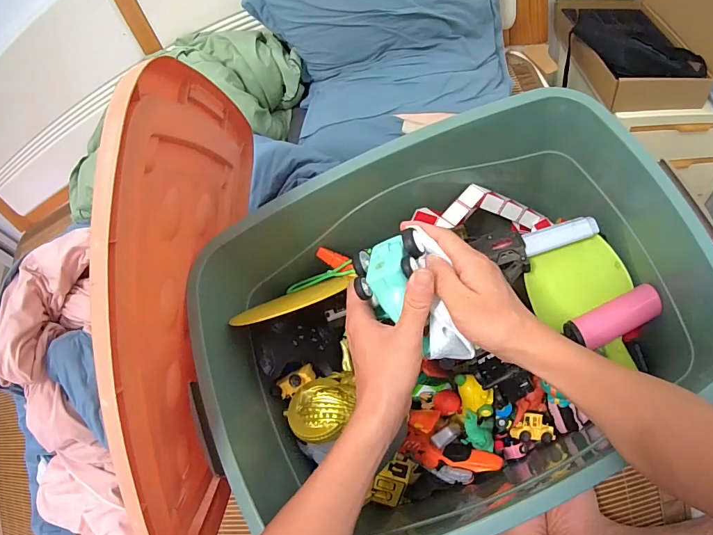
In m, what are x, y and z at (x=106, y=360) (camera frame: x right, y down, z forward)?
(-0.173, 0.056, 0.251)

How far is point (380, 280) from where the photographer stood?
33.8 cm

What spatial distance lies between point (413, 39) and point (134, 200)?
0.594m

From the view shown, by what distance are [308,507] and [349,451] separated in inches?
2.18

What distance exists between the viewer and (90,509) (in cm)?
59.3

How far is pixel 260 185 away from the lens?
652 millimetres

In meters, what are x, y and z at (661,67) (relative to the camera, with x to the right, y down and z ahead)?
(0.559, -0.416, 0.610)

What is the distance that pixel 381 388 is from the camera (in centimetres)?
31.2

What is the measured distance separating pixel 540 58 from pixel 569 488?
33.88 inches

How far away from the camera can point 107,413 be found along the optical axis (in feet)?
0.865

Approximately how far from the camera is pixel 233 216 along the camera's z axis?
0.585m

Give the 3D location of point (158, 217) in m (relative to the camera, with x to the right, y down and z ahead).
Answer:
(-0.179, -0.048, 0.354)

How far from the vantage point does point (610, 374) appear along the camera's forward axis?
10.08 inches

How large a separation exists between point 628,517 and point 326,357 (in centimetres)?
47.0

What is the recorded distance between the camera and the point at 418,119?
0.677 m

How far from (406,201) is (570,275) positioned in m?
0.221

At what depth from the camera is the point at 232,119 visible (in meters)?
0.520
